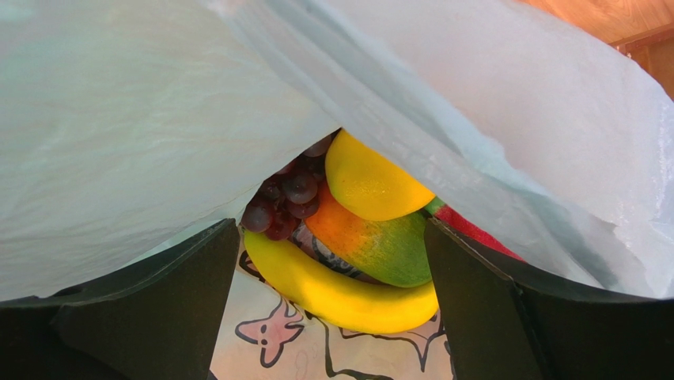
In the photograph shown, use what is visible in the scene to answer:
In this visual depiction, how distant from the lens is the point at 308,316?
0.239 metres

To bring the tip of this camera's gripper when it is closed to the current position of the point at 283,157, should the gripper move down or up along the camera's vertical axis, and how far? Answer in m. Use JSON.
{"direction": "up", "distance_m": 0.033}

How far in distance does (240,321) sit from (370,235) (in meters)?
0.096

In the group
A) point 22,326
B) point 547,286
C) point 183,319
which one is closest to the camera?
point 22,326

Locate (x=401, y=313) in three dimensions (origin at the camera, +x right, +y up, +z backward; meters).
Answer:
(0.050, -0.093, -0.249)

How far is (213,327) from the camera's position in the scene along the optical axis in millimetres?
120

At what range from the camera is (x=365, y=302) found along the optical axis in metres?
0.249

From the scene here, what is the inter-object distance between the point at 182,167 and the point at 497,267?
0.143 m

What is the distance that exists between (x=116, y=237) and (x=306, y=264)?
0.408 feet

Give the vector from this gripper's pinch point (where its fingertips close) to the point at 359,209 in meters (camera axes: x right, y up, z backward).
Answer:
(0.014, 0.006, -0.027)

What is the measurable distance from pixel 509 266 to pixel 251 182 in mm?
118

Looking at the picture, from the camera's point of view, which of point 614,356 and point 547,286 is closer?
point 614,356

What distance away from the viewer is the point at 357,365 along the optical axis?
243 mm

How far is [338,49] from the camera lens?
0.156 metres

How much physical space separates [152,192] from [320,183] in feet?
0.297

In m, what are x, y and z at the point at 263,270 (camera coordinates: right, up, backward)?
(-0.046, -0.055, -0.226)

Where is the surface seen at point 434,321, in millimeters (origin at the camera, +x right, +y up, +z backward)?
(83, -109, -278)

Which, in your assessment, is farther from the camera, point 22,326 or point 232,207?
point 232,207

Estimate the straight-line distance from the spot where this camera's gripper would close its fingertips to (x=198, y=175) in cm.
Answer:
7.1

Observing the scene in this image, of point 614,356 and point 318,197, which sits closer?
point 614,356

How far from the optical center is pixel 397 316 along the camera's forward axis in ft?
0.818

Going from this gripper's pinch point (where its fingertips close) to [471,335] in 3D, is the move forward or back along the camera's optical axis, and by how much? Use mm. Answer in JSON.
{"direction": "back", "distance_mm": 48}

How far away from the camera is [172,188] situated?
0.163 m

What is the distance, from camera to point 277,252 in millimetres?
234

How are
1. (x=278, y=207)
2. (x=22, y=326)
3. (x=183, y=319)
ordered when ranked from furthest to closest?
1. (x=278, y=207)
2. (x=183, y=319)
3. (x=22, y=326)

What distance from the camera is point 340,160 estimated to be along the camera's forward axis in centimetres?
17.3

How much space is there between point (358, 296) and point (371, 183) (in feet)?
0.376
